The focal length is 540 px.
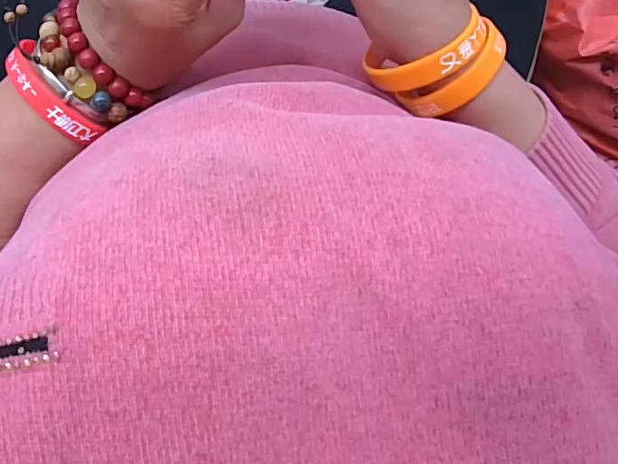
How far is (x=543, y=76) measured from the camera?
2.138ft

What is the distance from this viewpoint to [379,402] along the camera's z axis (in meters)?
0.14

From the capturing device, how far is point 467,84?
236 millimetres

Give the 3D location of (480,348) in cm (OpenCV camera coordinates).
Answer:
(4.9, 3.3, 14.7)

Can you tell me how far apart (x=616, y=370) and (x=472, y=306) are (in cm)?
5.5

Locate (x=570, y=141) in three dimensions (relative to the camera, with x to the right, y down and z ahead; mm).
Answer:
(143, -47, 267)

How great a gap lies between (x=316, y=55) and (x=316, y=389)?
0.20 metres

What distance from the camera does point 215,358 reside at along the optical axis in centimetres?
13.1

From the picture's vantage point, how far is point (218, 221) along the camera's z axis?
5.72 inches

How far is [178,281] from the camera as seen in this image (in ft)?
0.44

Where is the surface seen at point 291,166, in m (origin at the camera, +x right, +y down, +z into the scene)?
(-0.005, -0.019, 0.160)

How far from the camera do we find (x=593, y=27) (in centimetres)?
57.4

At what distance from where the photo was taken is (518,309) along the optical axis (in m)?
0.15

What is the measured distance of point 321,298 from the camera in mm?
145
